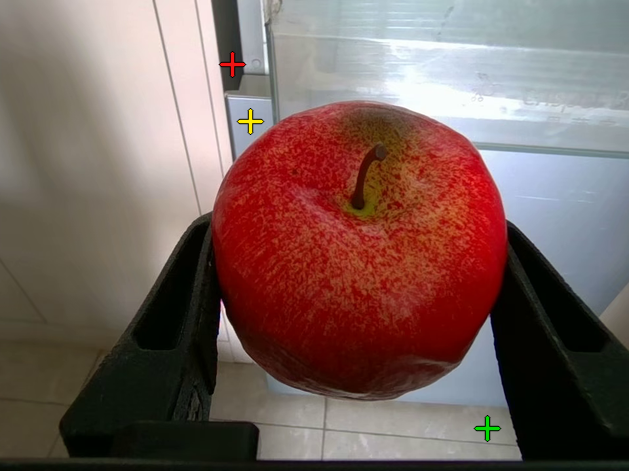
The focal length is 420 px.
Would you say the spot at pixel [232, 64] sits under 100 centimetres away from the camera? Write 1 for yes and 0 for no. 1
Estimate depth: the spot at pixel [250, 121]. Estimated at 51 centimetres.
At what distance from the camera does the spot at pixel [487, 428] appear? The depth is 96 centimetres.
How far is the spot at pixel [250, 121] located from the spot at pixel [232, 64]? roughly 11 centimetres
